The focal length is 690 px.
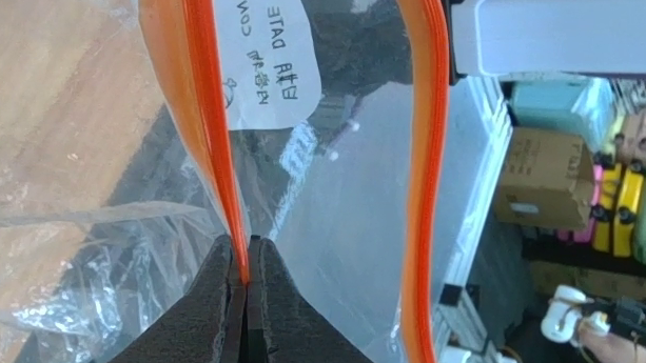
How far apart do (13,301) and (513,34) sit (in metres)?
0.330

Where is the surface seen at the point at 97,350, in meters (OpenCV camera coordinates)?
(-0.128, 0.096, 0.379)

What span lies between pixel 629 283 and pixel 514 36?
408.0cm

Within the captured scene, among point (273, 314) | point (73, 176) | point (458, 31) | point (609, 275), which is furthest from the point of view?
point (609, 275)

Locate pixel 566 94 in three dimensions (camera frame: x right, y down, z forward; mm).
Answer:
(1137, -415, 3357)

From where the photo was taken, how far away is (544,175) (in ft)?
11.212

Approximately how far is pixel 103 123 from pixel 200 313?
31.2cm

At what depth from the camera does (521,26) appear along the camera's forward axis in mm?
429

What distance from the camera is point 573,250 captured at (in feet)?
13.458

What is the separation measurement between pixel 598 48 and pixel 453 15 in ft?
0.286

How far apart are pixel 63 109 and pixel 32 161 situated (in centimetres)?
3.4

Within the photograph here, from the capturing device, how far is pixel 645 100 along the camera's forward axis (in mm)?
4089

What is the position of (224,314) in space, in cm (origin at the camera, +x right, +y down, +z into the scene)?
(-1.4, 1.9, 9.8)

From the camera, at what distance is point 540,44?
1.407 ft

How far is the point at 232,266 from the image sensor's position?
121mm

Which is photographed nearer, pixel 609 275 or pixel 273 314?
pixel 273 314

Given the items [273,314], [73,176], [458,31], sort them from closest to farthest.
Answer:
[273,314], [73,176], [458,31]

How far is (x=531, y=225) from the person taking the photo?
3797mm

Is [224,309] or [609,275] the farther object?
[609,275]

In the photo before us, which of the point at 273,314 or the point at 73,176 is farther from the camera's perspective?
the point at 73,176

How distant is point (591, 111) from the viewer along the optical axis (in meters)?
3.400

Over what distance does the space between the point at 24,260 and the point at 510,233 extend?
149.34 inches

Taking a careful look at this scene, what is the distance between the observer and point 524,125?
3558mm
